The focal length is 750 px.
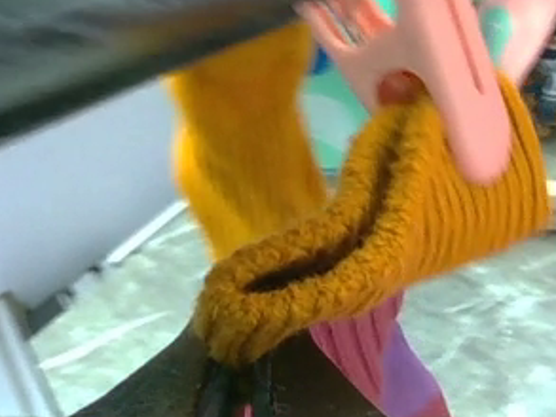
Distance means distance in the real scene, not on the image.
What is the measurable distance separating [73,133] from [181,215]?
0.107 metres

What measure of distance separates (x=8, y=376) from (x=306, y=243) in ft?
1.703

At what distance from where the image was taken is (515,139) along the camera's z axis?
0.446 ft

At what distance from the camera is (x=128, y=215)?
63.5 cm

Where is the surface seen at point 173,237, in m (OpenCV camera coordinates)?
(-0.083, 0.023, 0.594)

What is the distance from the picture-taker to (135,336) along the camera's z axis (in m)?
0.552

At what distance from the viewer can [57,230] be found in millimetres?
611

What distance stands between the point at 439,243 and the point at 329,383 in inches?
1.92

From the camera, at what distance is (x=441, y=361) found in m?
0.456

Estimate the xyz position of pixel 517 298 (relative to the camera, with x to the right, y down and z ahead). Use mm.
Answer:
(148, 56, 460)

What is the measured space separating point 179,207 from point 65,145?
0.359 feet

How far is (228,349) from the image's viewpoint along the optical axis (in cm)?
10.2

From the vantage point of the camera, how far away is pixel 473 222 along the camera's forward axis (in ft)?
0.443

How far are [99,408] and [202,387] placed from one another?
0.041 ft

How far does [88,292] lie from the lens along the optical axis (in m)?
0.599

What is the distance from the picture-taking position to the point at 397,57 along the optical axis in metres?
0.127

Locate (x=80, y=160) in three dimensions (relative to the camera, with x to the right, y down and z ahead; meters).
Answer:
(-0.154, -0.038, 0.584)

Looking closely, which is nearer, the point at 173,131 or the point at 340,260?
the point at 340,260

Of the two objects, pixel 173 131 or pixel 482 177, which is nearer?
pixel 482 177

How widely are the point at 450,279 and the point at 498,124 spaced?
1.195ft
